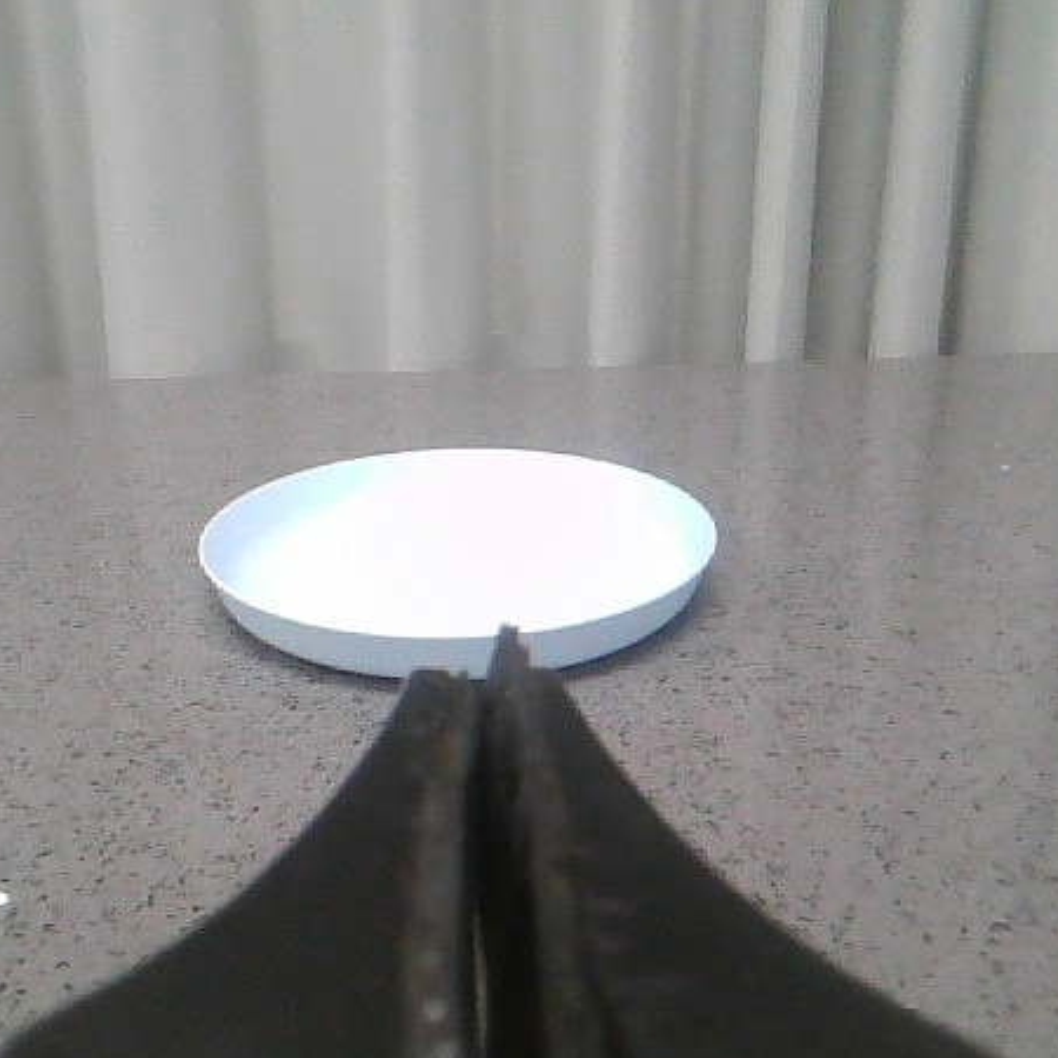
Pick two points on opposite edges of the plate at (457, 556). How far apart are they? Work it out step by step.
Real size ≈ 17.3 cm
Edge pixels: (203, 570), (713, 555)
Size in the image = √((713 − 203)² + (570 − 555)²) = 510 px
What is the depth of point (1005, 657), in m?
0.360
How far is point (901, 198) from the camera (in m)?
0.743
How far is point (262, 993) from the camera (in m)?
0.064
